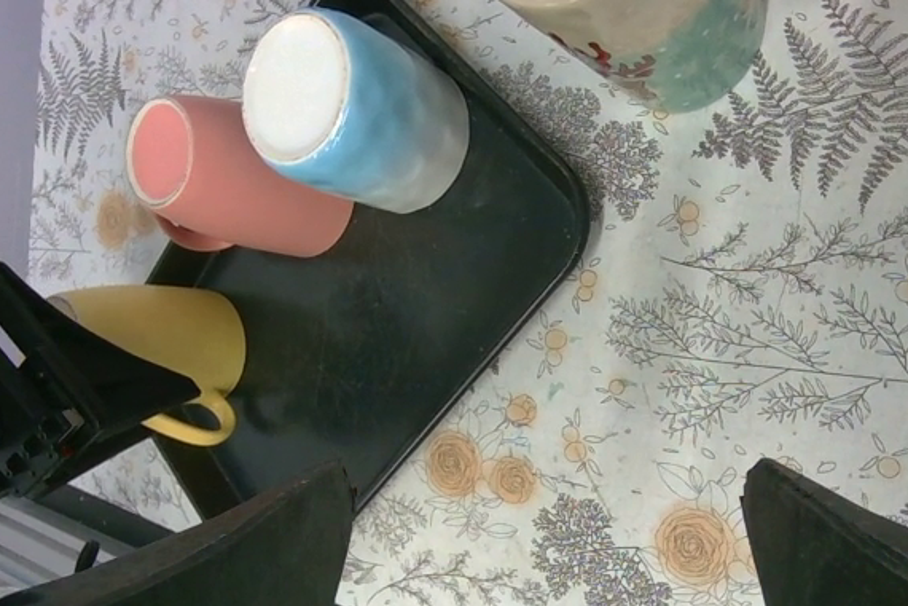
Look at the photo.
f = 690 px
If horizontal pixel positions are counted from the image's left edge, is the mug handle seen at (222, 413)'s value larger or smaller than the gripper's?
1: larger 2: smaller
2

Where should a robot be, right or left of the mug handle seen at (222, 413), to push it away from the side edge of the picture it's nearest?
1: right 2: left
2

